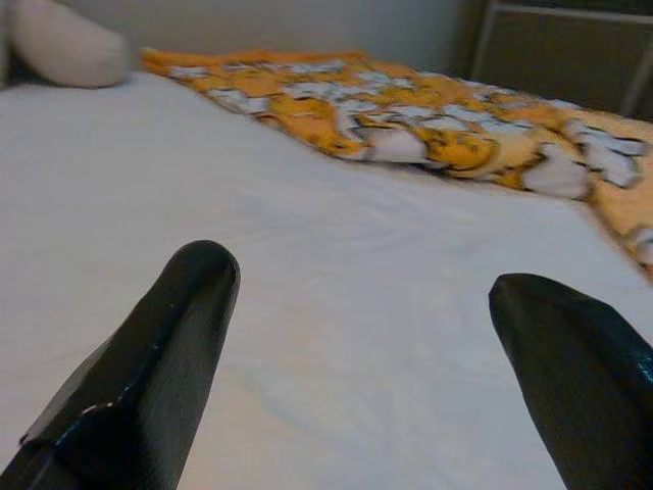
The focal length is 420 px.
Guess how far pixel column 342, row 174 is from the lens. A rough figure will do. Use a full sentence.
Answer:
Looking through the camera, pixel column 342, row 174 is about 597 millimetres away.
For pixel column 579, row 433 and pixel column 302, row 112, whose distance to the camera is larger? Use a full sentence.
Answer:
Between pixel column 302, row 112 and pixel column 579, row 433, the one that lies farther from the camera is pixel column 302, row 112.
Estimate depth: pixel column 189, row 300. A rough figure will do. Use a full sentence.
Answer:
The camera is separated from pixel column 189, row 300 by 75 millimetres.
